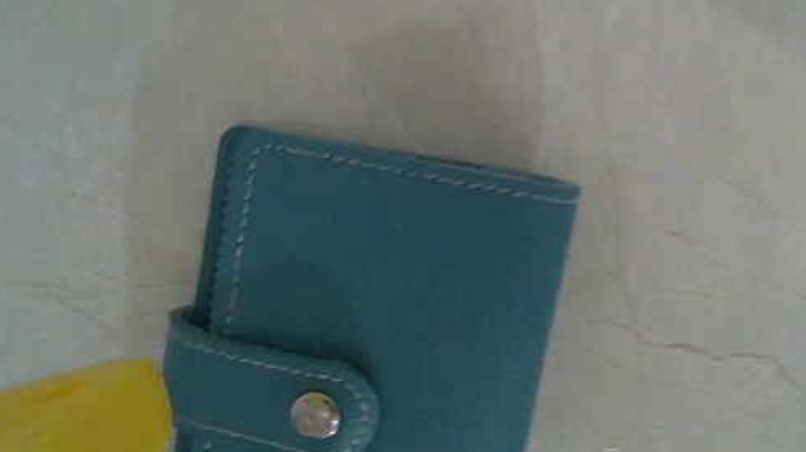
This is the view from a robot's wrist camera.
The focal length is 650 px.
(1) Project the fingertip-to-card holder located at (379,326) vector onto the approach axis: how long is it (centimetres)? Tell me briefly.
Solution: 3.1 cm forward.
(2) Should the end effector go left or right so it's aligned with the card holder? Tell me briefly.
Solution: Should be left.
